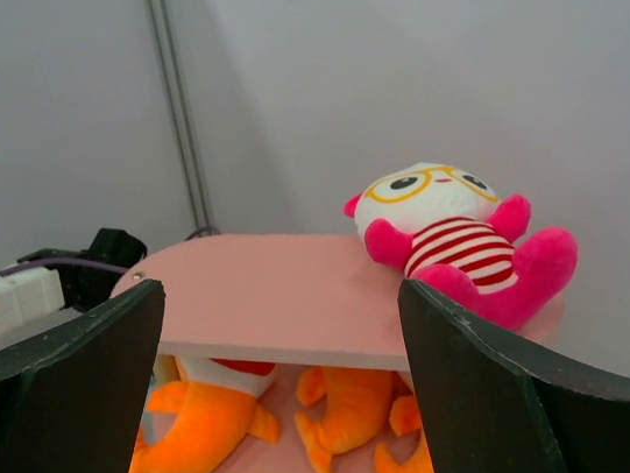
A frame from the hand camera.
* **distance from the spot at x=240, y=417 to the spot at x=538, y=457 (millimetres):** 414
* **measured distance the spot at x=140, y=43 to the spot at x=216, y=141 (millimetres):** 201
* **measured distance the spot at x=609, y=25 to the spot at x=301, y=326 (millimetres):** 393
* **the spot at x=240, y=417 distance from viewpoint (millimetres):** 444
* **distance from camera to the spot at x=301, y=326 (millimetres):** 362
